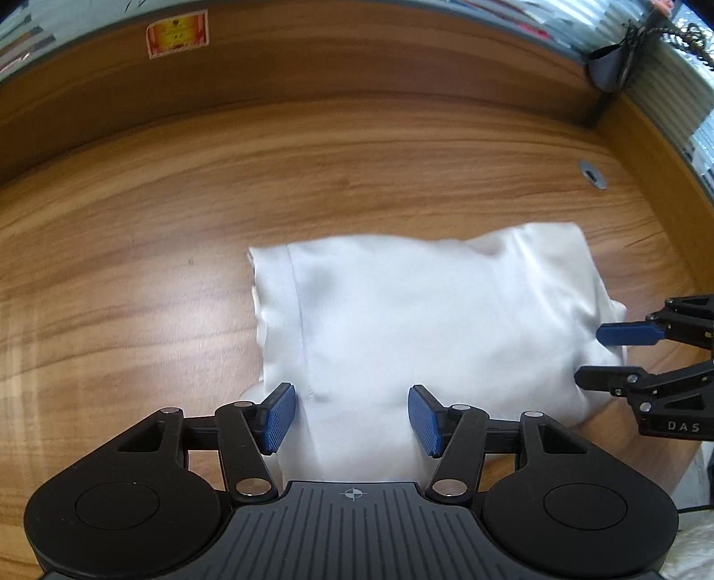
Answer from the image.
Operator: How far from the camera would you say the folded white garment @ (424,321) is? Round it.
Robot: The depth is 17 cm.
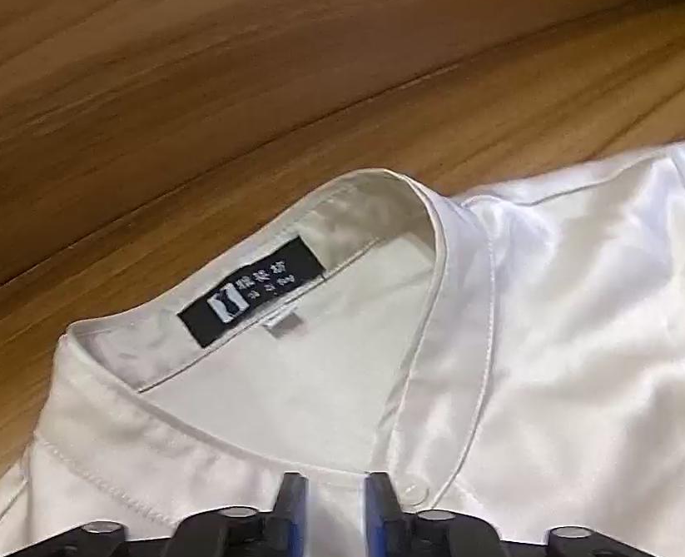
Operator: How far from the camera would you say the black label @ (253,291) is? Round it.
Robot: The depth is 22 cm.
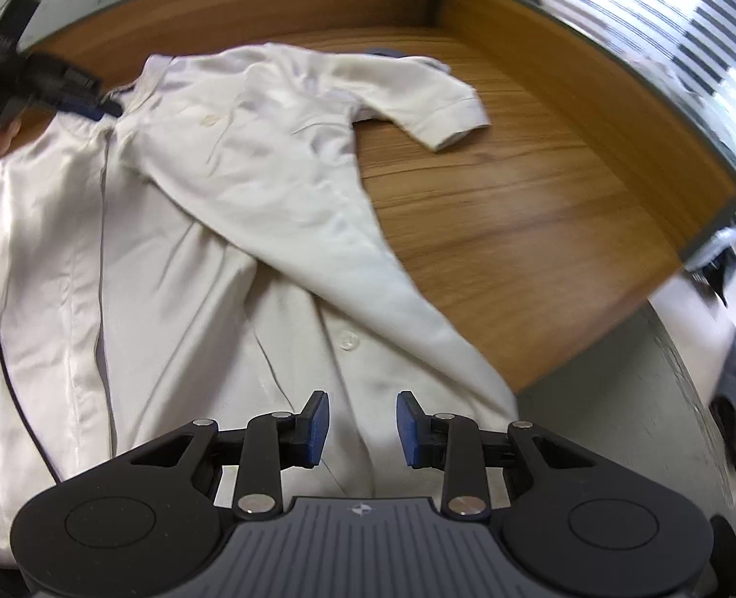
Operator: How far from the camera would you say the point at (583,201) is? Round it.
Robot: The depth is 31 cm.
